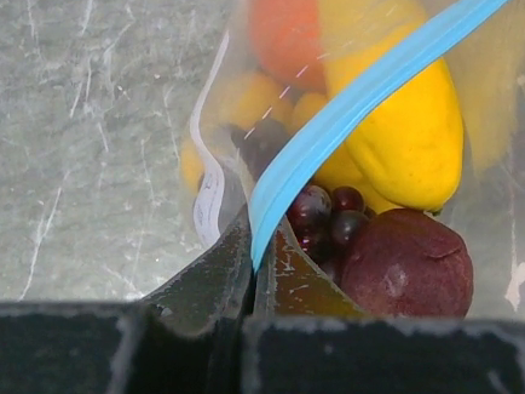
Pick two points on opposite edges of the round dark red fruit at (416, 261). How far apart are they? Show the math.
True size ≈ 5.2 cm
Opposite edges: (344, 260), (471, 263)
Size in the image = √((471 − 344)² + (263 − 260)²) = 127 px
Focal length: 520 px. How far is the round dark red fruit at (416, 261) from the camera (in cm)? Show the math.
Distance = focal length × true size ÷ size in the image = 520 × 5.2 ÷ 127 = 21.3 cm
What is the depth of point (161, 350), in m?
0.04
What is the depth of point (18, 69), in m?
0.35
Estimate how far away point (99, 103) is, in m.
0.35
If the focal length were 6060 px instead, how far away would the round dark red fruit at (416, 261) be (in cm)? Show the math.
Distance = focal length × true size ÷ size in the image = 6060 × 5.2 ÷ 127 = 248.1 cm
